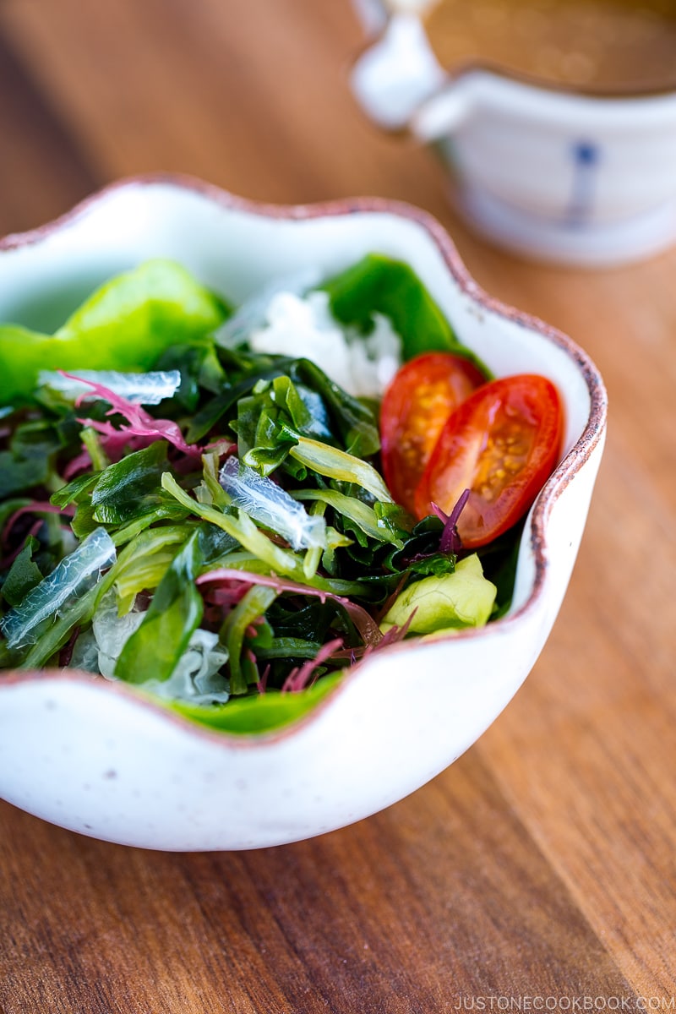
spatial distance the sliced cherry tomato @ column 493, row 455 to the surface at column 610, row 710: 5.9 centimeters
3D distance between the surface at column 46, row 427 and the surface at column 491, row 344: 8.4 centimeters
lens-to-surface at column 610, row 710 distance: 28.8 centimeters
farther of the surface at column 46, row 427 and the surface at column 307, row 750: the surface at column 46, row 427
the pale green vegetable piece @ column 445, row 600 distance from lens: 24.2 centimeters
